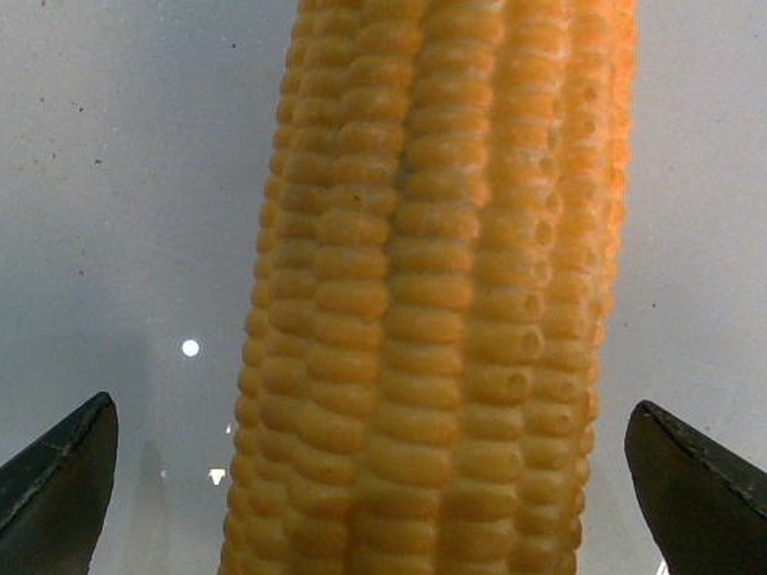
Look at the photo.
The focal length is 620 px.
Which gripper-frame move puts the fingers right at the corn seen at <446, 291>? Roughly is fine.
Answer: 1 cm to the right, 4 cm up and 2 cm back
